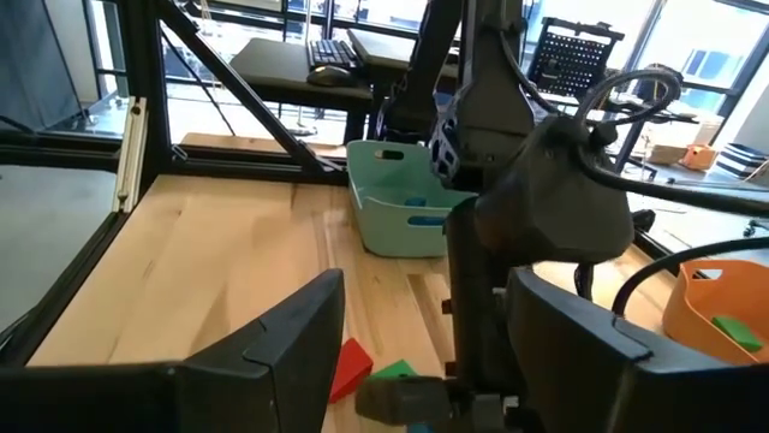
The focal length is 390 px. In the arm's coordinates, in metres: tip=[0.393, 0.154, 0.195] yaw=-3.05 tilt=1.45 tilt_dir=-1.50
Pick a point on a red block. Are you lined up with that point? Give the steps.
Red block: at (353, 365)
Where the gripper would land, going straight down: below the image
Gap right in the image: about -0.013 m
Gap up in the image: about 0.130 m
Image right, in the arm's axes = (cos(yaw), sin(yaw)) = (cos(-3.05), sin(-3.05)) = (-0.996, -0.091)
Image up, in the arm's axes = (-sin(yaw), cos(yaw)) = (0.091, -0.996)
Move = gap right * image right + gap up * image up = -0.013 * (-0.996, -0.091) + 0.130 * (0.091, -0.996) = (0.025, -0.128) m
Target = tip + move = (0.393, 0.154) + (0.025, -0.128) = (0.418, 0.026) m
Length of the move = sqrt(0.025^2 + (-0.128)^2) = 0.130 m
Lined up (within 0.02 m)? 0.130 >= 0.02, so no
